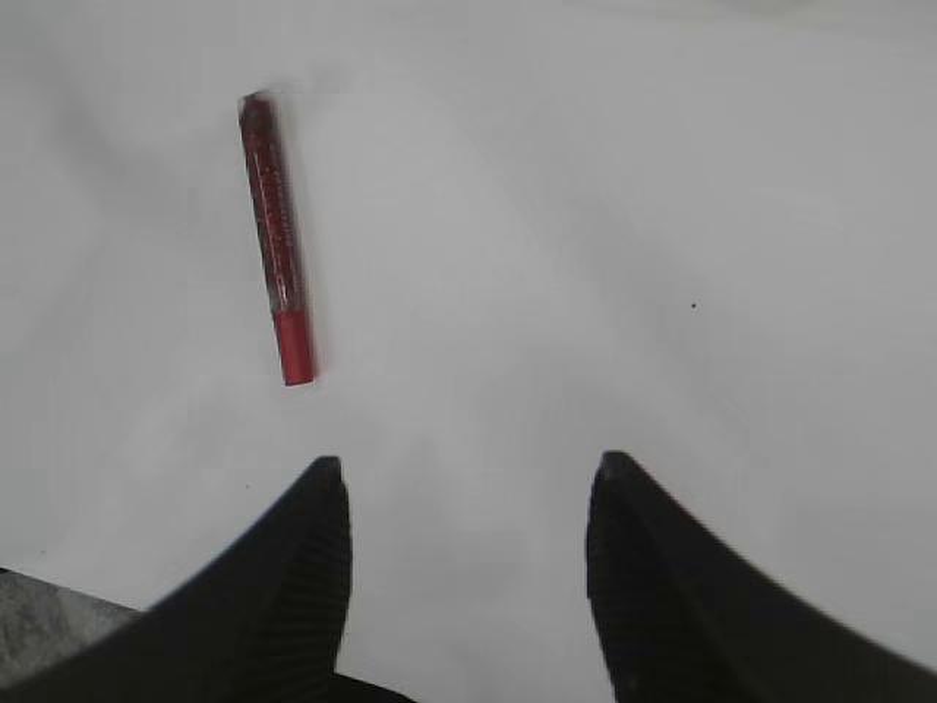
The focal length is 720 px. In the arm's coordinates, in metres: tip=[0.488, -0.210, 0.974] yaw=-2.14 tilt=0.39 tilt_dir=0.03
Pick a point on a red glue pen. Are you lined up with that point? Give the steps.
Red glue pen: at (275, 236)
Spot straight below the gripper: (556, 335)
Offset right in the image ~ -0.121 m
Offset up in the image ~ 0.042 m
Image right, in the arm's axes = (cos(yaw), sin(yaw)) = (cos(-2.14), sin(-2.14)) = (-0.539, -0.842)
Image up, in the arm's axes = (-sin(yaw), cos(yaw)) = (0.842, -0.539)
Move = offset right * image right + offset up * image up = -0.121 * (-0.539, -0.842) + 0.042 * (0.842, -0.539) = (0.101, 0.079) m
Goal = tip + move = (0.488, -0.210) + (0.101, 0.079) = (0.589, -0.131) m
Length of the move = sqrt(0.101**2 + 0.079**2) = 0.128 m
Lined up (within 0.02 m)? 0.128 >= 0.02, so no
